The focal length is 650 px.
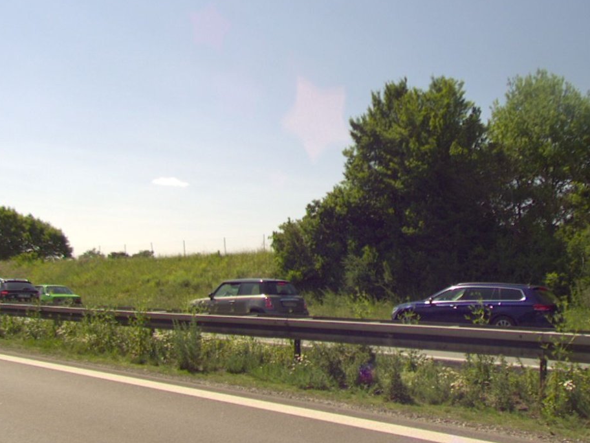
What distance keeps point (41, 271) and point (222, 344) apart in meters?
63.2

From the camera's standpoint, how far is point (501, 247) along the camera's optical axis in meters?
32.7

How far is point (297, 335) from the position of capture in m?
9.63

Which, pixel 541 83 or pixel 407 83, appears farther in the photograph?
pixel 407 83

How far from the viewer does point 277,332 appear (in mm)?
9899

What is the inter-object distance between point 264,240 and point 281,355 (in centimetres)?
3816

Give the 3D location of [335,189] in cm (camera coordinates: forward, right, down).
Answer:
(4213, 265, -199)

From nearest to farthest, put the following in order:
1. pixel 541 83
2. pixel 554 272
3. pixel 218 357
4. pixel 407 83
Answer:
pixel 541 83, pixel 407 83, pixel 218 357, pixel 554 272

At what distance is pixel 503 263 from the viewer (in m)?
31.4

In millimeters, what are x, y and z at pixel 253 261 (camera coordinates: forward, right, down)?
(48028, -3115, 2968)

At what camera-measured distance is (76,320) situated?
14.1 meters

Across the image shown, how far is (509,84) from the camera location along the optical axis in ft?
8.06

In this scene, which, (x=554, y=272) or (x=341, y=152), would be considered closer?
(x=554, y=272)

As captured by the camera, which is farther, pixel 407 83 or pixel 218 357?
pixel 218 357

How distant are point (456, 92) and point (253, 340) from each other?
9.66 m

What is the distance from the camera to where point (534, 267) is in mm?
30685

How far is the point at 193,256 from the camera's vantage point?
178 feet

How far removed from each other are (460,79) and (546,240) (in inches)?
1191

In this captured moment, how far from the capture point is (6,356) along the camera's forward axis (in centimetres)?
1216

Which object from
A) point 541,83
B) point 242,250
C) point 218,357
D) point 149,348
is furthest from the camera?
point 242,250

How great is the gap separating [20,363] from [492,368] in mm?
7913

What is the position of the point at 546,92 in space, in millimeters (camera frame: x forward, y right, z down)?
(2358, 915, -455)

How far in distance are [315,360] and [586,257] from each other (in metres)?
22.6
